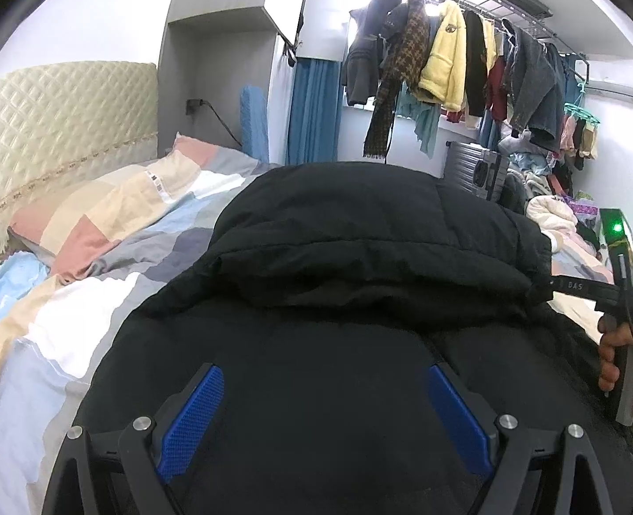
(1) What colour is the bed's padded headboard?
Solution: Cream
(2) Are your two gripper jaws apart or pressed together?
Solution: They are apart.
(3) closer to camera: the big black padded jacket near x=353, y=334 or the spot at x=302, y=91?
Solution: The big black padded jacket near x=353, y=334.
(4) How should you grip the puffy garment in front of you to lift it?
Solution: Pinch a fold of fabric gently
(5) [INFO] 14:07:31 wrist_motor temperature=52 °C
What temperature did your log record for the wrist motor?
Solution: The log recorded 52 °C.
